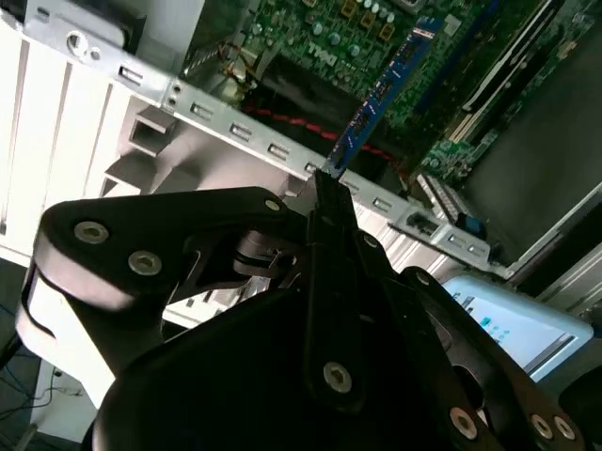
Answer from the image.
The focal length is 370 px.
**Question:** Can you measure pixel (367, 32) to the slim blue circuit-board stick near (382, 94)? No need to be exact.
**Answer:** 18 centimeters

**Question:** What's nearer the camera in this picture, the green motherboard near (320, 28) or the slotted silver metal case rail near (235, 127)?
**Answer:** the slotted silver metal case rail

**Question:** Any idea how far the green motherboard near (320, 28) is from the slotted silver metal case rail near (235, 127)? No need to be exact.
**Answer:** 16 centimeters

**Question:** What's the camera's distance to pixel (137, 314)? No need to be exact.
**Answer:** 7 centimeters

